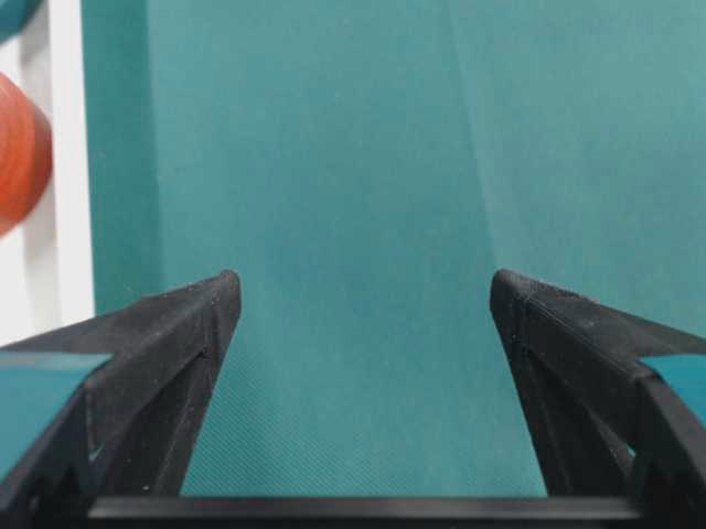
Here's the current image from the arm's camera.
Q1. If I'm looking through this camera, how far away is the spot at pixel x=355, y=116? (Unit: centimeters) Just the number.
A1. 28.3

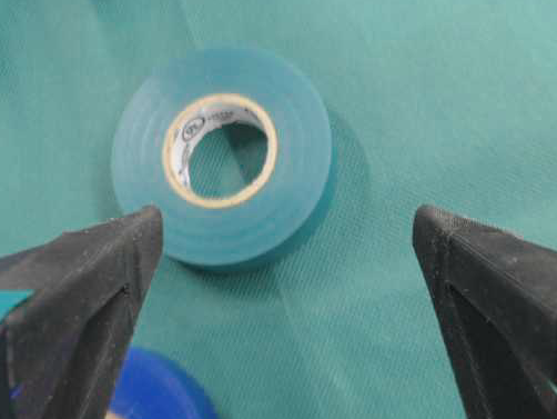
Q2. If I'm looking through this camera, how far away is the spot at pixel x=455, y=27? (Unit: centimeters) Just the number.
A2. 23.6

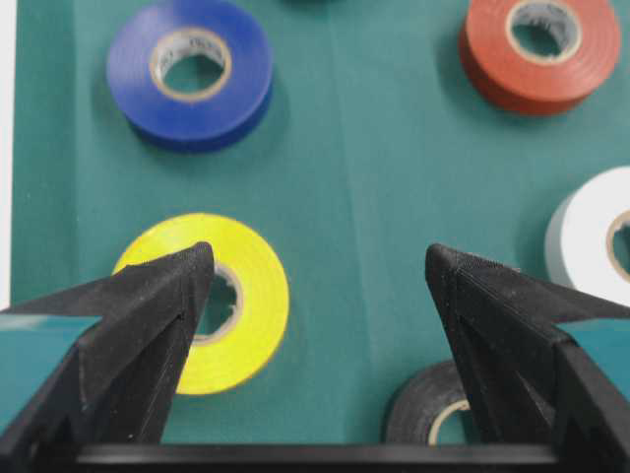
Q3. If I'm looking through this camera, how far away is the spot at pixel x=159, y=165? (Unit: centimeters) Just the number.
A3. 29.0

